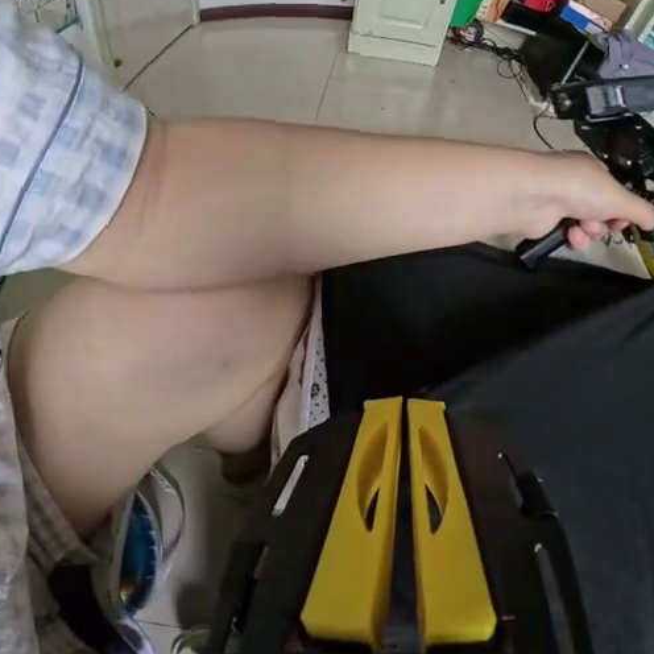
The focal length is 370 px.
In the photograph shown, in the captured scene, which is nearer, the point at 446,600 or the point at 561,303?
the point at 446,600

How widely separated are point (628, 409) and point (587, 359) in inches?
2.02

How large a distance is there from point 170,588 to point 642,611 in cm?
73.4

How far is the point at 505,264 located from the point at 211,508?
64.3 centimetres

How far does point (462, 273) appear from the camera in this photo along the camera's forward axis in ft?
0.895

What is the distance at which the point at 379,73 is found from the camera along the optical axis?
148.0 centimetres

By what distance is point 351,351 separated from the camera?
9.66 inches

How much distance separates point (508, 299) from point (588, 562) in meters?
0.198

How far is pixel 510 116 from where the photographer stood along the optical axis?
137.0 cm

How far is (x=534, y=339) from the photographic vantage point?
9.27 inches

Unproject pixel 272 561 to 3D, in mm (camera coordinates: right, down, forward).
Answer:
(-13, 45, 64)

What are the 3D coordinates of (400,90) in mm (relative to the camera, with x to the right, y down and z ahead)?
(255, -1000, 1406)

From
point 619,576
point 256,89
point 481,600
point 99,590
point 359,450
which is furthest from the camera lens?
point 256,89

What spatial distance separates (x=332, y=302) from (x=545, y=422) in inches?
6.58

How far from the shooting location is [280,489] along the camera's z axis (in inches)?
3.26

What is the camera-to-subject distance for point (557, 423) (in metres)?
0.208

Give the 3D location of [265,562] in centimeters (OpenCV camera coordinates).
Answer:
(-1.4, 4.5, 6.4)

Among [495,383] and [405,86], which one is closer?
[495,383]

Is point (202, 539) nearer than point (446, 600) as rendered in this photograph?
No

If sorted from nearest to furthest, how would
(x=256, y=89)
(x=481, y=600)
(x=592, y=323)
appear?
1. (x=481, y=600)
2. (x=592, y=323)
3. (x=256, y=89)

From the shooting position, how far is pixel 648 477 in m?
0.188

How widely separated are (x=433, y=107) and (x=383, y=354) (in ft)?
4.848

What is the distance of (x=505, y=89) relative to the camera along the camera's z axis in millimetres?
1500
